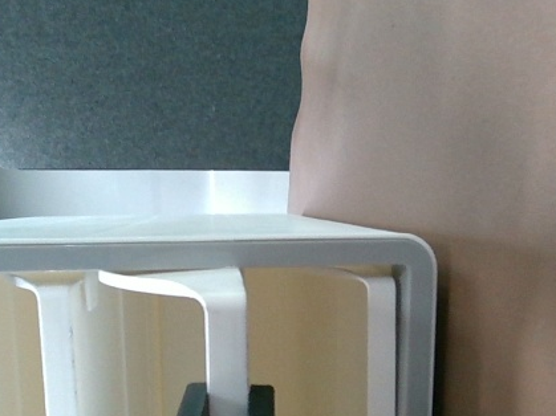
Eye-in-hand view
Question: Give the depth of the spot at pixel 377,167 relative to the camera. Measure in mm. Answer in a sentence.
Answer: The distance from the camera to the spot at pixel 377,167 is 309 mm.

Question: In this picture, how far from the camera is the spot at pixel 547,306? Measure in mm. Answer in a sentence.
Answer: The spot at pixel 547,306 appears at a camera distance of 151 mm.

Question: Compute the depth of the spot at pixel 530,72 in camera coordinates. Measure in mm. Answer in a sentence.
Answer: The spot at pixel 530,72 lies at roughly 163 mm from the camera.

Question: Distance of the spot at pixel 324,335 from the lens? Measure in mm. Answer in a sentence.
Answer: Looking through the camera, the spot at pixel 324,335 is about 258 mm away.

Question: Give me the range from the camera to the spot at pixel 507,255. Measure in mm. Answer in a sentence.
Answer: The distance from the camera to the spot at pixel 507,255 is 172 mm.

